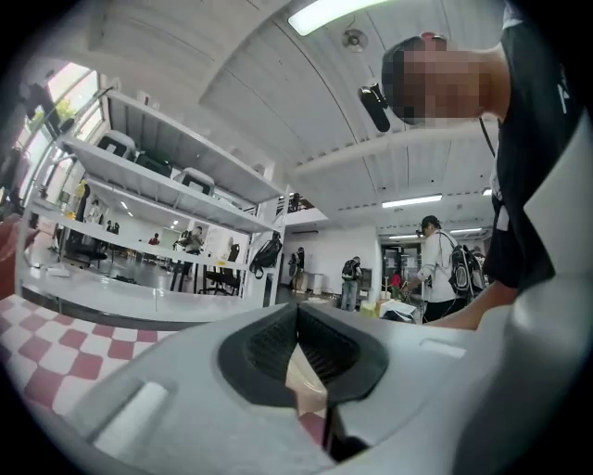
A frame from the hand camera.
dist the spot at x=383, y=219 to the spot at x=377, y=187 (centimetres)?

roughly 198.5 cm

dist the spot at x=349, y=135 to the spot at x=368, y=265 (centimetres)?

roughly 408.5 cm

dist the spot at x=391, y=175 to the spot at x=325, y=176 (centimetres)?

roughly 137.2 cm

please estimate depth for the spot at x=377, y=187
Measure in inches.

roughly 111.6 in

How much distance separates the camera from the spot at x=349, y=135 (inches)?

roughly 69.5 in

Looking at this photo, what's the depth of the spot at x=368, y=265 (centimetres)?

roughly 444.9 cm

